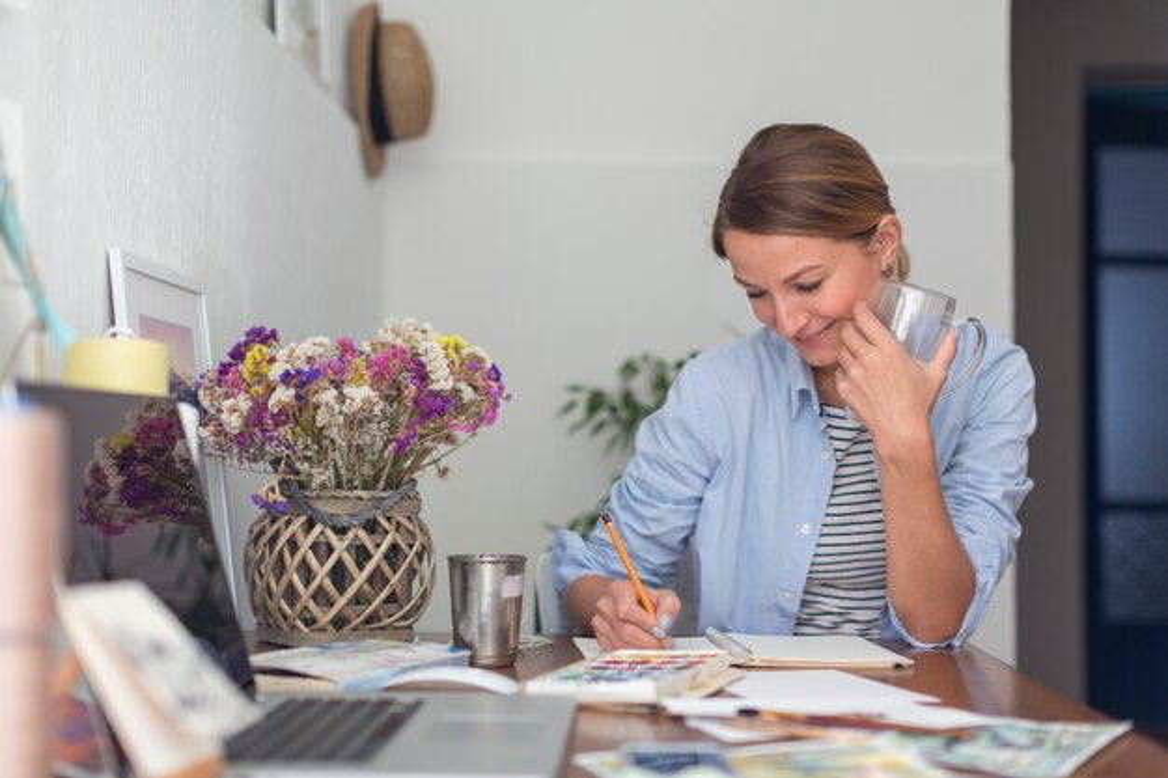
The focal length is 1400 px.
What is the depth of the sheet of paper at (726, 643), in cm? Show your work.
Edges: (574, 641), (905, 656)
True span ≈ 35.7 cm
Span in pixels = sqrt((905 - 574)^2 + (656 - 641)^2) = 331 px
Distance from the camera = focal length * true span / span in pixels = 1400 * 35.7 / 331 = 151.0 cm
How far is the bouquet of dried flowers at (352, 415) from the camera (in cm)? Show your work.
Edges: (201, 424), (506, 387)
True span ≈ 32.7 cm
Span in pixels = sqrt((506 - 201)^2 + (424 - 387)^2) = 307 px
Distance from the camera = focal length * true span / span in pixels = 1400 * 32.7 / 307 = 149.1 cm
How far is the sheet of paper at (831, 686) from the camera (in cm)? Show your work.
Edges: (726, 692), (927, 695)
True span ≈ 17.5 cm
Span in pixels = sqrt((927 - 726)^2 + (695 - 692)^2) = 201 px
Distance from the camera = focal length * true span / span in pixels = 1400 * 17.5 / 201 = 121.9 cm
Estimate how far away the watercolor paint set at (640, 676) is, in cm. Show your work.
Edges: (525, 683), (719, 681)
True span ≈ 17.2 cm
Span in pixels = sqrt((719 - 525)^2 + (683 - 681)^2) = 194 px
Distance from the camera = focal length * true span / span in pixels = 1400 * 17.2 / 194 = 124.1 cm
